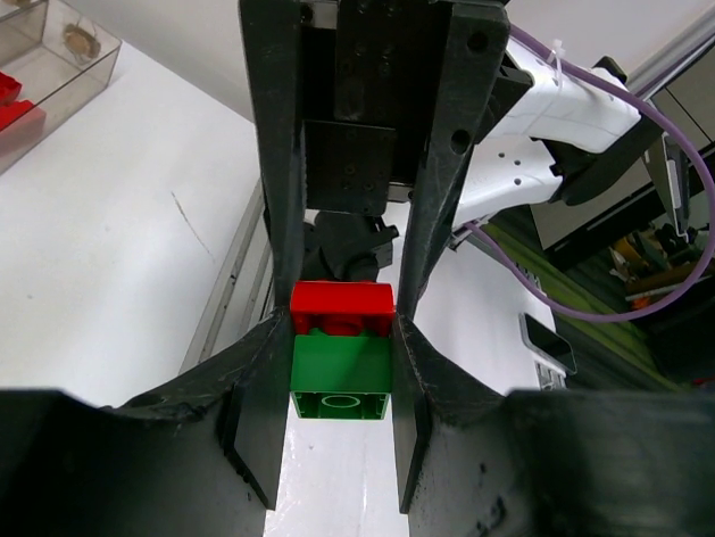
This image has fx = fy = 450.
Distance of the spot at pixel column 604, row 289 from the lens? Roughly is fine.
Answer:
Estimated at 392 cm.
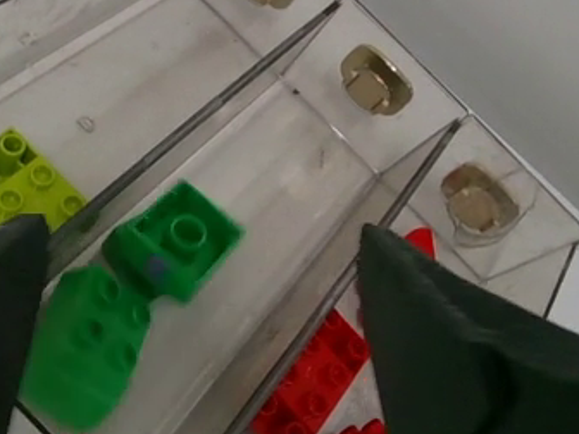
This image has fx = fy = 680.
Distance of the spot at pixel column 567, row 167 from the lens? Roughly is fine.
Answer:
Estimated at 46 cm.
